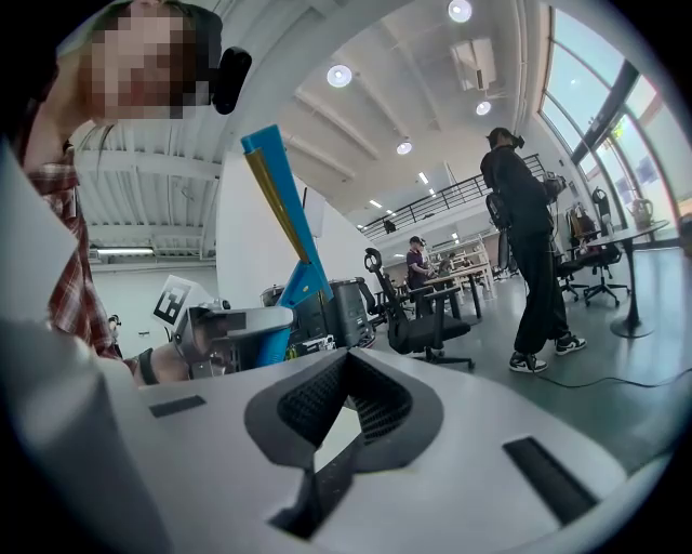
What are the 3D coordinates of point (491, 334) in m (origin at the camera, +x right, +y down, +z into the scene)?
(1.639, 0.730, 1.455)

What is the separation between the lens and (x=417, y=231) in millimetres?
5741

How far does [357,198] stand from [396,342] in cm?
781.2

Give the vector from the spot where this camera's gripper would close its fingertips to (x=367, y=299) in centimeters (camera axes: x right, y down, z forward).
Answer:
(38.6, 52.1, 322.9)

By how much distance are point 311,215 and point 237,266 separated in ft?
2.405

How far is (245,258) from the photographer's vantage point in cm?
116.9

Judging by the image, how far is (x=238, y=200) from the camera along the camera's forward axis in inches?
46.74

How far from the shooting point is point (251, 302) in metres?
1.137

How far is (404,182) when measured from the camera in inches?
273.39

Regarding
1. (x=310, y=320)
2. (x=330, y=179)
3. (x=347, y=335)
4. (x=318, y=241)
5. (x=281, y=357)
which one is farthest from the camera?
(x=330, y=179)

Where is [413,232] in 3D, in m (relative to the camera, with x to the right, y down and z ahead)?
(2.446, -1.487, 5.850)

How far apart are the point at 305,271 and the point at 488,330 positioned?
7.792ft

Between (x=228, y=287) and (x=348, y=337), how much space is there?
5.014 feet

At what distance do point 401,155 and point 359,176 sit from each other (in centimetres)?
216.4

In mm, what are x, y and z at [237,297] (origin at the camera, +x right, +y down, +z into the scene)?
(-824, 189, 1066)

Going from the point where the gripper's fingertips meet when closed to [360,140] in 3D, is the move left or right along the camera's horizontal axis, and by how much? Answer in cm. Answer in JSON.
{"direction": "right", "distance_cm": 45.6}

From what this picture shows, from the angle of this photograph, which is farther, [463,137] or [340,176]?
[340,176]

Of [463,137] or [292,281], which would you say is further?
[463,137]

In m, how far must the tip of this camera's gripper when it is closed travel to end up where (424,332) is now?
1.143

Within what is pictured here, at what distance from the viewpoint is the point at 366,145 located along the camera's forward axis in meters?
5.511

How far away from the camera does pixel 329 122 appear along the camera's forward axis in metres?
4.568

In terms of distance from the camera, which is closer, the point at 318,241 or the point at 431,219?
the point at 318,241

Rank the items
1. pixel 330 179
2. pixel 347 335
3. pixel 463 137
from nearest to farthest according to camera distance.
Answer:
pixel 347 335 → pixel 463 137 → pixel 330 179

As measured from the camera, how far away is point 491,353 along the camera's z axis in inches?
44.16

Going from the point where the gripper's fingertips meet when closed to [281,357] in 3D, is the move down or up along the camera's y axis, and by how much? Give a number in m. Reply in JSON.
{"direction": "down", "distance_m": 0.053}

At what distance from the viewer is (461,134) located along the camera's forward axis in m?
4.343

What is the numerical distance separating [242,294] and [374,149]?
7.280 metres
